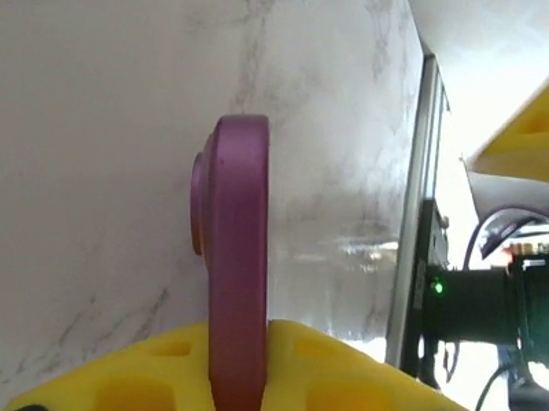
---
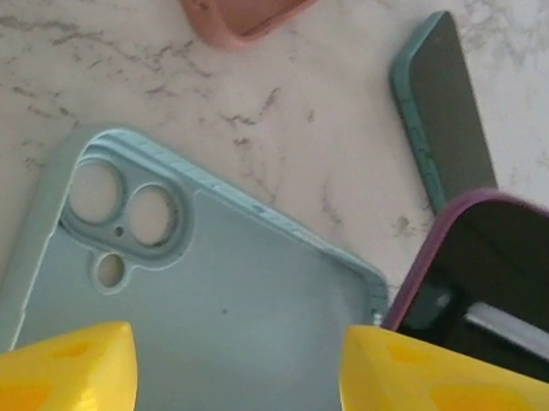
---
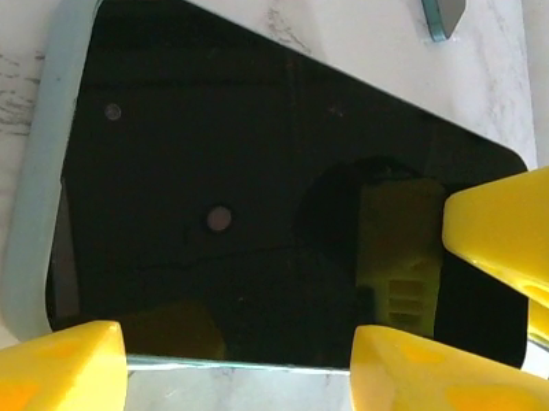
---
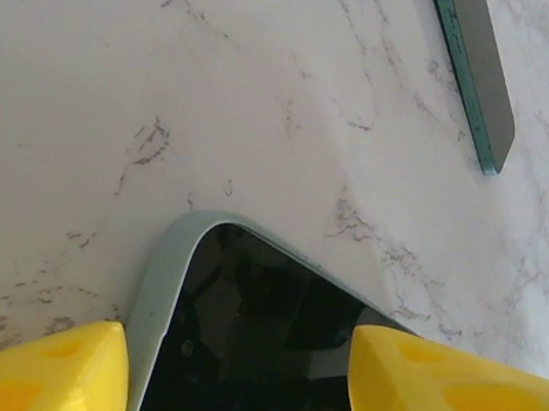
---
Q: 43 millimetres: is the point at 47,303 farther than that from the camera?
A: Yes
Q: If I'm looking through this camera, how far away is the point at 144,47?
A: 120 millimetres
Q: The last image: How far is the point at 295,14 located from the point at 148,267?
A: 103 millimetres
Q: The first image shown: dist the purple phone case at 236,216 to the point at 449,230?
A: 579 millimetres
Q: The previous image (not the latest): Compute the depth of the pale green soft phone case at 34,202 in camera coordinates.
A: 89 millimetres
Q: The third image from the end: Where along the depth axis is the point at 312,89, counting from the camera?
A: 196 millimetres
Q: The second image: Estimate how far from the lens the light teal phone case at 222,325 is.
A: 157 millimetres
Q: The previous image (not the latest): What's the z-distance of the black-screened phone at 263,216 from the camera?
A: 123 millimetres
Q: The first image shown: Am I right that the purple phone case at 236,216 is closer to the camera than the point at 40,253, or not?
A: Yes
